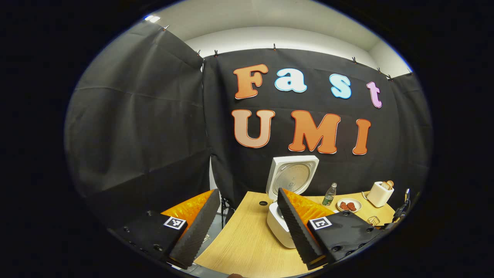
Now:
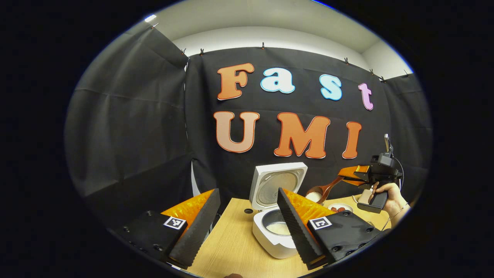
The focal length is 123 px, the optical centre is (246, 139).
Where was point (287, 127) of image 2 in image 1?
[300, 124]
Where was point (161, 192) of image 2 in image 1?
[181, 184]
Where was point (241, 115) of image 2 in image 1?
[258, 113]
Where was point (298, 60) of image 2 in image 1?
[308, 61]
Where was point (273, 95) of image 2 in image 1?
[287, 94]
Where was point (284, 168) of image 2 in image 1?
[298, 160]
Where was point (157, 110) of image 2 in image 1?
[178, 108]
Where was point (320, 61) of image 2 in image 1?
[329, 61]
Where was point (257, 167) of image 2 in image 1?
[274, 158]
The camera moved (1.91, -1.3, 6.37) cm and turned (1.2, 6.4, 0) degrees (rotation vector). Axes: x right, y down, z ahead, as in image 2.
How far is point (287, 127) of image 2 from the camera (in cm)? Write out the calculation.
Match in image 1: (300, 124)
Lens distortion: small
Corrected for the turn = (300, 124) rotated by (-1.2, -6.4, 0) degrees = (284, 127)
Shift in x = 284 - 287 = -3 px, too small to triangulate
Depth: about 73.1 cm
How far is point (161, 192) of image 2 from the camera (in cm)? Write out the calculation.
Match in image 1: (181, 184)
Lens distortion: too large to triangulate
Depth: about 52.0 cm
